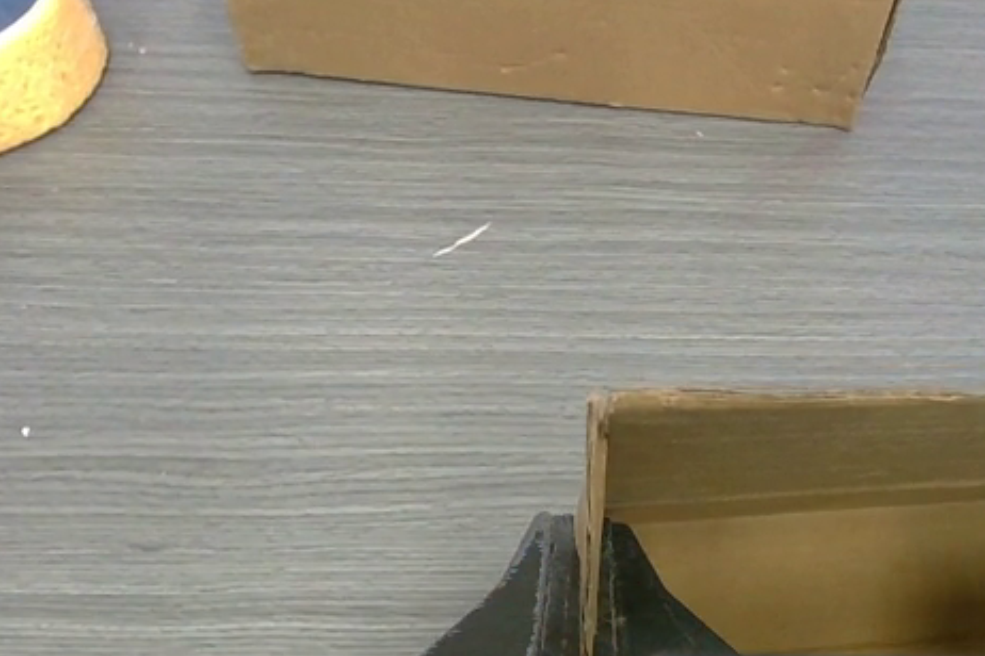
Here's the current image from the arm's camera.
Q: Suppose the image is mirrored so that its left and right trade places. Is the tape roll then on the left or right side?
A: Right.
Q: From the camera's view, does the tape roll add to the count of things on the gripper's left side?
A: Yes.
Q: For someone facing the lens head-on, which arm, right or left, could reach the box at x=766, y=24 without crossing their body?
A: Left.
